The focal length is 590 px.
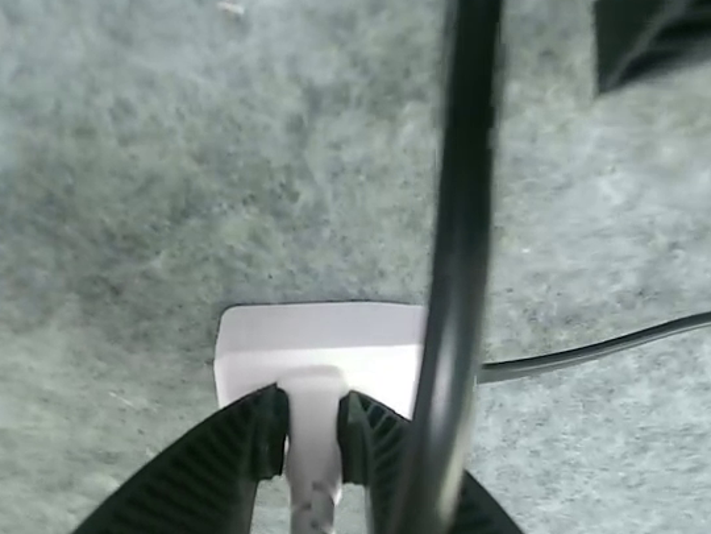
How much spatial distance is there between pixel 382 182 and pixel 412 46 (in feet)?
0.08

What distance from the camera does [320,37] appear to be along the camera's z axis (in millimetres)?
90

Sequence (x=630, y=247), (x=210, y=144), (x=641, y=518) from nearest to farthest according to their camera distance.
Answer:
1. (x=210, y=144)
2. (x=630, y=247)
3. (x=641, y=518)

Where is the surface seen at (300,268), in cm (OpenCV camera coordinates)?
(-1.0, 0.0, 11.3)

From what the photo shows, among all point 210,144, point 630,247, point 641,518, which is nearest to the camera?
point 210,144

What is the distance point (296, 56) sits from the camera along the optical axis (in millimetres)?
92

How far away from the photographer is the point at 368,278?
0.380 feet

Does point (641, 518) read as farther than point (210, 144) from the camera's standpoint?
Yes

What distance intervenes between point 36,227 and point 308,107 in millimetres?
53

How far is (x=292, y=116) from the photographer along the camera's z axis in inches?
3.81

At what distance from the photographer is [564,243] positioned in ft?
0.38

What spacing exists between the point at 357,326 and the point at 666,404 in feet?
0.28

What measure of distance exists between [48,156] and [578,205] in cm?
9.4

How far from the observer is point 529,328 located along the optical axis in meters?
0.13

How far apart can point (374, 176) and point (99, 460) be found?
9.4 cm

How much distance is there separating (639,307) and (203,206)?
92mm

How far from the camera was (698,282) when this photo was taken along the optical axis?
125 millimetres

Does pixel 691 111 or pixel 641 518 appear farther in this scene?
pixel 641 518

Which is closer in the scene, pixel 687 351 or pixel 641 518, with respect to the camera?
pixel 687 351

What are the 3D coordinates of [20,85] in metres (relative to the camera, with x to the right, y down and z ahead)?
(-0.051, -0.028, 0.091)

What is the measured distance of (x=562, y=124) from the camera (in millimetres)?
103

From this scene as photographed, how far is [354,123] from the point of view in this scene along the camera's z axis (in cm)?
9.8

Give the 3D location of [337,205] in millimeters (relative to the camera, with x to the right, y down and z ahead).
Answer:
(-3, -11, 106)
